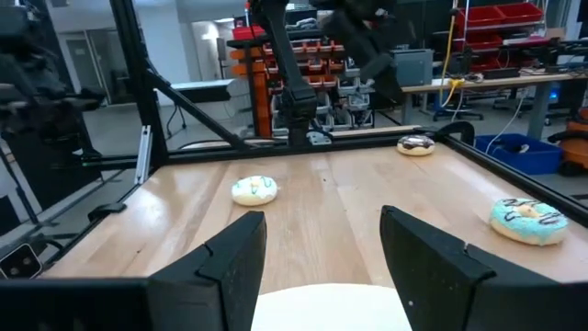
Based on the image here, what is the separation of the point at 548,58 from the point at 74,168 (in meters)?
3.76

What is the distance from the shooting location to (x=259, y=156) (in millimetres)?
740

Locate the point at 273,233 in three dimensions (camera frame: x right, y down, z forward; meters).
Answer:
(-0.032, 0.094, 0.425)

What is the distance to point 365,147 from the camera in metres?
0.74

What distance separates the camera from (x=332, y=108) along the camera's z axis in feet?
7.41

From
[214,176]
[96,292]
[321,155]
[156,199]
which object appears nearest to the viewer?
[96,292]

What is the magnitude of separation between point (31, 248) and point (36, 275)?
34 mm

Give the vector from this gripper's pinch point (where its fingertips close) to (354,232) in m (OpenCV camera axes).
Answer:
(0.071, 0.071, 0.304)

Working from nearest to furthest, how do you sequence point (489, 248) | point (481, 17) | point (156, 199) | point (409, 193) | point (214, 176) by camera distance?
1. point (489, 248)
2. point (409, 193)
3. point (156, 199)
4. point (214, 176)
5. point (481, 17)

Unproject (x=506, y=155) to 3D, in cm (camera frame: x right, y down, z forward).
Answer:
(160.9, -9.3, 223.9)

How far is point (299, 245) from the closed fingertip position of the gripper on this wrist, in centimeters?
29.8

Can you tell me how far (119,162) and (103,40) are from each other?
4.57 m

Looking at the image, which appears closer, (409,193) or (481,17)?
(409,193)

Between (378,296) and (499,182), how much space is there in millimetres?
361

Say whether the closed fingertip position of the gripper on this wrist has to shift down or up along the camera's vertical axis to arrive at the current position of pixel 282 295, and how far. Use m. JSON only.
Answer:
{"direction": "down", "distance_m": 0.116}

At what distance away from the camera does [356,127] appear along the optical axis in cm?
225.2

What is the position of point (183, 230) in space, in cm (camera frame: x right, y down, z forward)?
(-17.2, 9.5, 45.1)

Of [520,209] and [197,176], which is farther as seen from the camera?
[197,176]

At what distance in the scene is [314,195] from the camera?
1.730ft

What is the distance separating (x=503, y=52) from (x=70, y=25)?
17.771 ft

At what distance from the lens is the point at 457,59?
8.409 feet

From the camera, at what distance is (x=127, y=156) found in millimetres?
754

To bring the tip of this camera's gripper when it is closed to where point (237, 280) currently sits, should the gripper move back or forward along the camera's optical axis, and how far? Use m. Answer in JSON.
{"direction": "back", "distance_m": 0.040}

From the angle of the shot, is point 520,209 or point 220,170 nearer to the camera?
point 520,209

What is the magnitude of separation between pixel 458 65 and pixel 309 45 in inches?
54.28

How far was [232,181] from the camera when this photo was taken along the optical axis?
613 millimetres

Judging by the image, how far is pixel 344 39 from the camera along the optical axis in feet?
1.73
